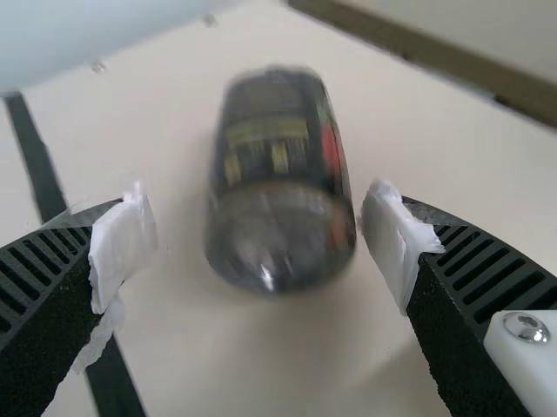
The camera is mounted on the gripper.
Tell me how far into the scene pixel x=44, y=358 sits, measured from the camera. I'd say 0.068 meters.
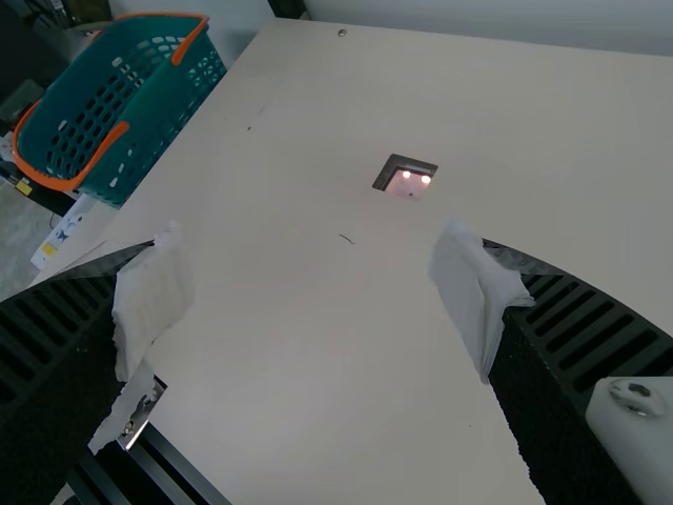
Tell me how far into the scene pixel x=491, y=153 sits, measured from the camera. I'd say 0.444 meters.
